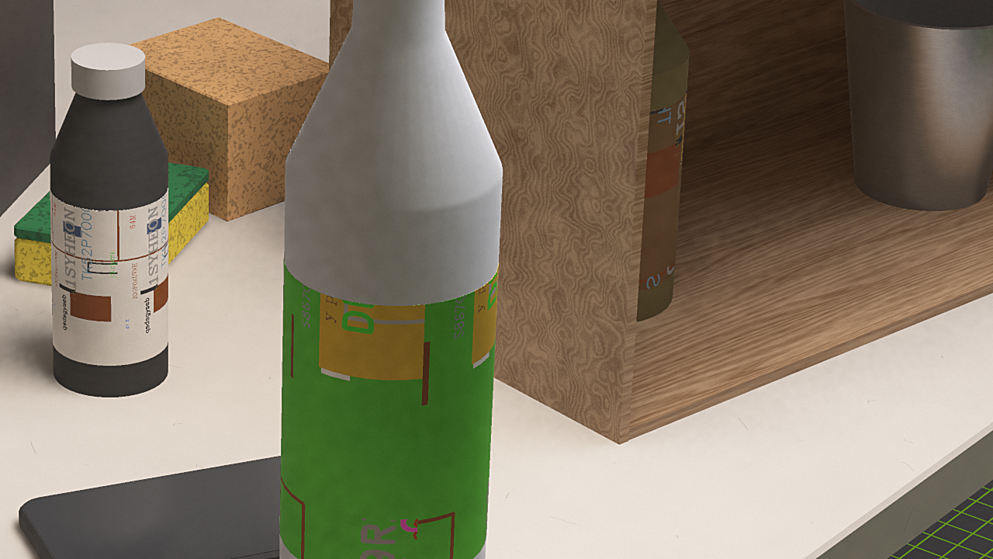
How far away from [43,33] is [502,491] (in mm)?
381

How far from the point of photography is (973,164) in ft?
5.308

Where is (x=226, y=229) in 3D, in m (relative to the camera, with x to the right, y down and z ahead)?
(-0.125, -0.023, 1.587)

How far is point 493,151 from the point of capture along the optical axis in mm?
1189

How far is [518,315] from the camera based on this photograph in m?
1.438

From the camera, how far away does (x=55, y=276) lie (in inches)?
55.91

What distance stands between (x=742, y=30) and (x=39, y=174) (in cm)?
34.9

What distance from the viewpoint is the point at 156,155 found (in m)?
1.399

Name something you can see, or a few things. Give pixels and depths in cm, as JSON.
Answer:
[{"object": "box", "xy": [230, 108], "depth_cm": 157.1}]

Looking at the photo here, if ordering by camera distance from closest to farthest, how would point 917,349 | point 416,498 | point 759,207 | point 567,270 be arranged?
point 416,498, point 567,270, point 917,349, point 759,207

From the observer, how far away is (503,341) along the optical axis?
144.9 centimetres

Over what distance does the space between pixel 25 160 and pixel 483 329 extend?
18.56 inches

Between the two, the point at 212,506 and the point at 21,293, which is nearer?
the point at 212,506

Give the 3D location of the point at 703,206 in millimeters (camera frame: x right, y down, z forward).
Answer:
(98, -34, 1619)

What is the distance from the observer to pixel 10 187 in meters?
1.598

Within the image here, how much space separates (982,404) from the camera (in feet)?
4.781

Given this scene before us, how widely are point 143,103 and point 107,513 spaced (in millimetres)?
178

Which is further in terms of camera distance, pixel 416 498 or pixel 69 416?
pixel 69 416
